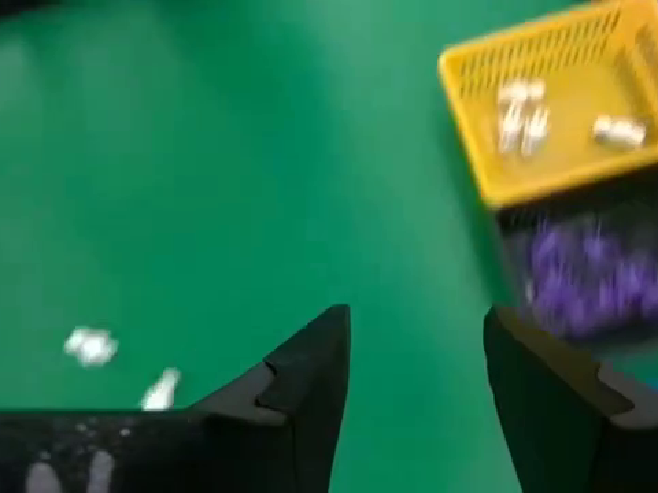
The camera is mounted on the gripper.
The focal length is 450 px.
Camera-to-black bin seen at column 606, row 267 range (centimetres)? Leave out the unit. 29.7
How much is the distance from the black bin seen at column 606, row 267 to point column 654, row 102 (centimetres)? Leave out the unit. 12.9
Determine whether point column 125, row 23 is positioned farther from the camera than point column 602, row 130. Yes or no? Yes
